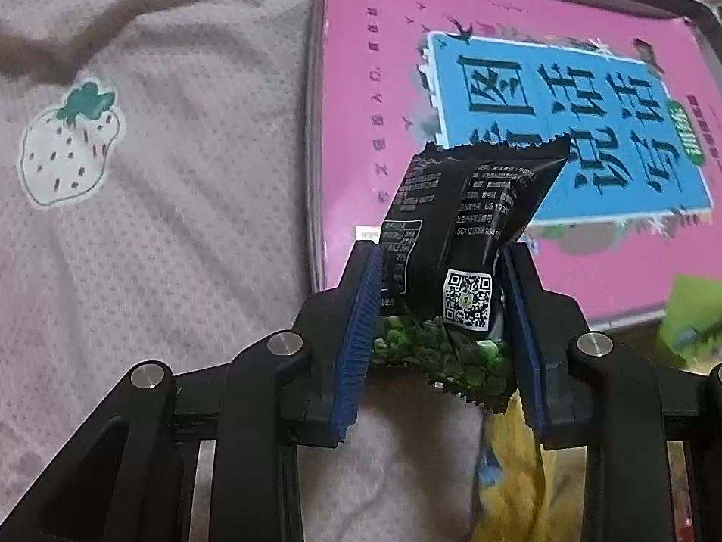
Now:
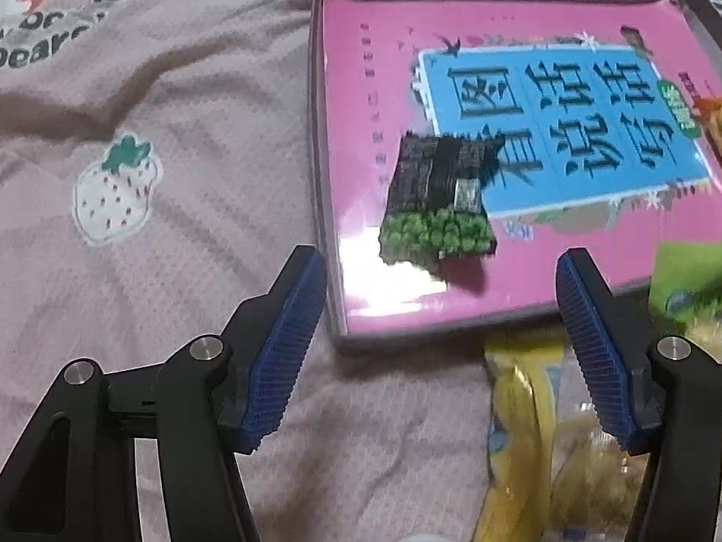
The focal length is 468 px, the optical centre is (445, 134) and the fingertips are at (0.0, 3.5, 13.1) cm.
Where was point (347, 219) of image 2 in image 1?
[338, 208]
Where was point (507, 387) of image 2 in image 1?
[507, 420]
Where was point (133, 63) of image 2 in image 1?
out of view
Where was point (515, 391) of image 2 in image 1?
[514, 425]
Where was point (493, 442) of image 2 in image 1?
[483, 476]
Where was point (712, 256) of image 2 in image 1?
[721, 294]
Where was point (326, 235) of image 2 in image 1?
[314, 224]
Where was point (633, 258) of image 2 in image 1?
[637, 285]
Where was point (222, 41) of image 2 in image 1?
out of view
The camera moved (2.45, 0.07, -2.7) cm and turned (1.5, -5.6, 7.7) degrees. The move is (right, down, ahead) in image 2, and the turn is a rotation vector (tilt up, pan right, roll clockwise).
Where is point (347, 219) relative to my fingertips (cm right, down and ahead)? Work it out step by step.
Same point in image 1: (338, 208)
Lens distortion: small
Corrected for the turn = (338, 208) rotated by (-1.5, 5.6, -7.7) degrees = (396, 230)
Disparity in x = 396 - 347 = 49 px
Pixels from centre = 396 - 445 = -49 px
Depth = (focal length · move right - pixels from centre · move ahead) / disparity = (468 · 2.45 - (-49) · (-2.7)) / 49 = (1146.6 - 132.3) / 49 = 1014.3 / 49 = 20.7 cm
Right of the camera ≈ -4.5 cm
Down from the camera ≈ 3.9 cm
Offset = (right, down, depth) - fingertips = (-4.5, 3.9, 20.7) - (0.0, 3.5, 13.1) = (-4.5, 0.4, 7.6) cm
Between the fingers? no
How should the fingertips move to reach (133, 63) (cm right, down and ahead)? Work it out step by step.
Same point in image 1: out of view, so can't triangulate
Depth by eye ≈ 22.7 cm
Right of the camera ≈ -18.2 cm
Down from the camera ≈ -4.1 cm
Offset = (right, down, depth) - fingertips = (-18.2, -4.1, 22.7) - (0.0, 3.5, 13.1) = (-18.2, -7.6, 9.6) cm
Between the fingers? no
